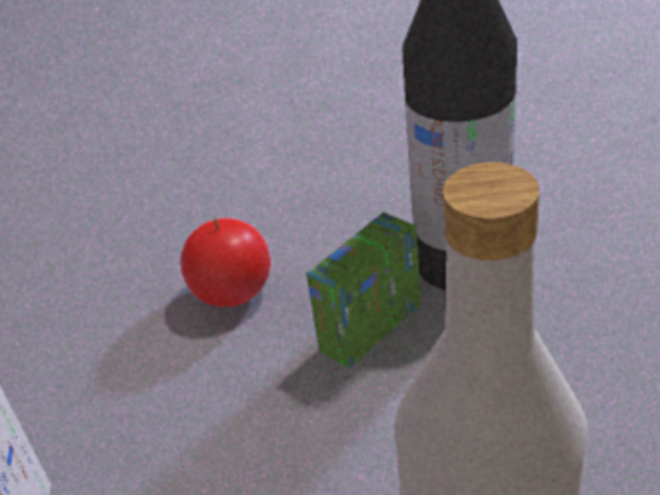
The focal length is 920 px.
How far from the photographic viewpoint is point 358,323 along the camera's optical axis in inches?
25.15

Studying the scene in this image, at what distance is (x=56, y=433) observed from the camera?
0.635 meters

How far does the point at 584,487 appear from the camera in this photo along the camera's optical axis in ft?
1.814

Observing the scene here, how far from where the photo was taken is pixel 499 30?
58.9 cm

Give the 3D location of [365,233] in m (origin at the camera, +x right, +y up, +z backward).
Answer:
(0.025, 0.009, -0.648)

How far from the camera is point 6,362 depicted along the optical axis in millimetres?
698

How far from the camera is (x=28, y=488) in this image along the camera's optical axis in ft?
1.824

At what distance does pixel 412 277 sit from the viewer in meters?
0.672

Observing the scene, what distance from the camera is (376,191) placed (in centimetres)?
81.8

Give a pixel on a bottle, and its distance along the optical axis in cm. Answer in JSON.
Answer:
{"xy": [455, 72], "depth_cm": 58.7}
